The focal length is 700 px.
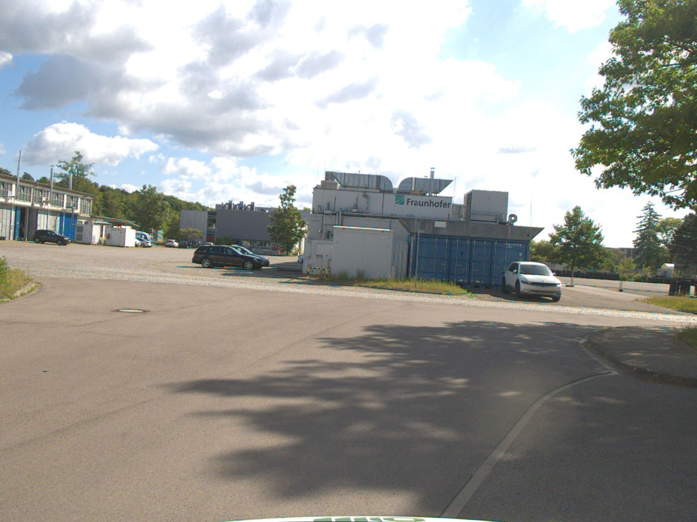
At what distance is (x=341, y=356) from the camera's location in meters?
9.68

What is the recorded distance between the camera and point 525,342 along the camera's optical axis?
41.7 ft

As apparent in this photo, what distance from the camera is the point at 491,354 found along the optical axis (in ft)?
35.9

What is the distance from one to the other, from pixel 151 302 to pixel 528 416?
11.2 meters

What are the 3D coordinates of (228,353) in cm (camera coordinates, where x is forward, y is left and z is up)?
(934, 160, -117)

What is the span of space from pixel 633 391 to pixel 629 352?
285 centimetres

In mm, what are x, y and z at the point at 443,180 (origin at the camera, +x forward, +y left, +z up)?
(43472, -5853, 4757)

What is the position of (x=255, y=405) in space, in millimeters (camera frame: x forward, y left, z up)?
(6643, 877, -1304)

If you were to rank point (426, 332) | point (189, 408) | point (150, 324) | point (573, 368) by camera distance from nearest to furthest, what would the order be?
point (189, 408), point (573, 368), point (150, 324), point (426, 332)

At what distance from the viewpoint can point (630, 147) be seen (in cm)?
1784

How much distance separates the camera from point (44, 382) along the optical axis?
692 cm

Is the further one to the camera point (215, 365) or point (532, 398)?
point (215, 365)

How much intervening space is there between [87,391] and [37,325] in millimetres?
4685

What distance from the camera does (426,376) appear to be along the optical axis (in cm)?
868

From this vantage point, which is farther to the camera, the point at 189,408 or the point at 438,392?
the point at 438,392

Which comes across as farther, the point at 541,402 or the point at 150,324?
the point at 150,324

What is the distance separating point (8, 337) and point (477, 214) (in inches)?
1412

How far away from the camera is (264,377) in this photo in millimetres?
7991

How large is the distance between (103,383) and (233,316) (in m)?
6.56

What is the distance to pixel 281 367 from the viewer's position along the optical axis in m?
8.66

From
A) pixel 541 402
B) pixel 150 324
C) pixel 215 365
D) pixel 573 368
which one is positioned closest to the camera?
pixel 541 402

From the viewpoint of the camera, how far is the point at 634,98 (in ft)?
60.4

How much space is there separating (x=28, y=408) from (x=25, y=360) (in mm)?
2341
